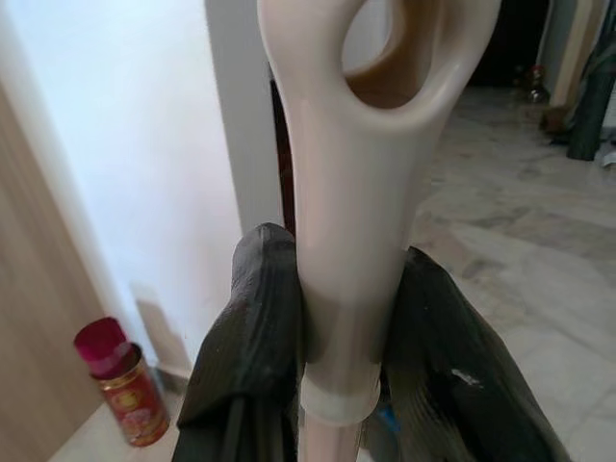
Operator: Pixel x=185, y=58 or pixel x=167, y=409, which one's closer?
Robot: pixel x=185, y=58
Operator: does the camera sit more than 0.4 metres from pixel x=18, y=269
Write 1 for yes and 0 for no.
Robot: 1
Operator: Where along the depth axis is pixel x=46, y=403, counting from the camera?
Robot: 0.873 metres
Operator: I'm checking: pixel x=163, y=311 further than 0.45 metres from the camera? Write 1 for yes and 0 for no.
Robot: 1
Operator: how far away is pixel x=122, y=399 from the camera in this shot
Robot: 0.827 metres
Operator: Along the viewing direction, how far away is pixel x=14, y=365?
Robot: 0.811 metres
